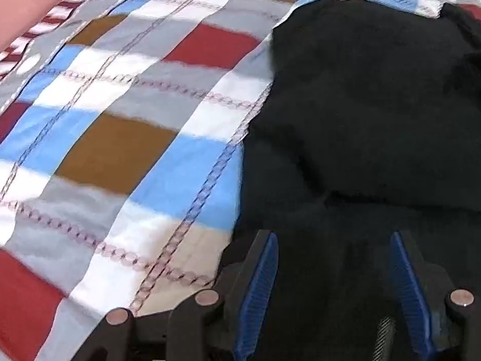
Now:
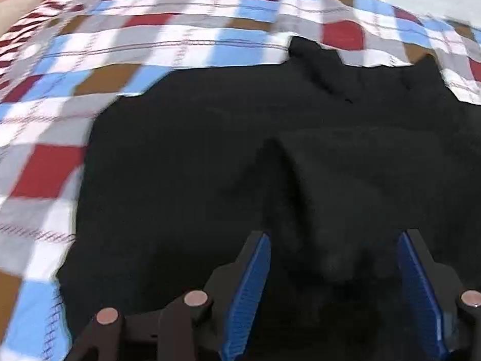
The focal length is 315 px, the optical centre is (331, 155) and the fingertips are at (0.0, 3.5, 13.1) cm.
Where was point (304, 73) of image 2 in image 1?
[461, 31]
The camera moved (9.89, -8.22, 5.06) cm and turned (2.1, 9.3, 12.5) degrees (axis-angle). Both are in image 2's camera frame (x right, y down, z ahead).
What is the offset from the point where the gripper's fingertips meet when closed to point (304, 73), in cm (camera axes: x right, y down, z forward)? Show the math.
Same point in image 1: (461, 31)
Lens distortion: too large to triangulate
Depth by eye ≈ 33.4 cm
Right of the camera ≈ -3.0 cm
Down from the camera ≈ -8.9 cm
From the fingertips = (right, down, depth) − fingertips = (-3.0, -8.9, 33.4) − (0.0, 3.5, 13.1) = (-3.0, -12.4, 20.3) cm
If I closed now, would that point be between the fingertips? no
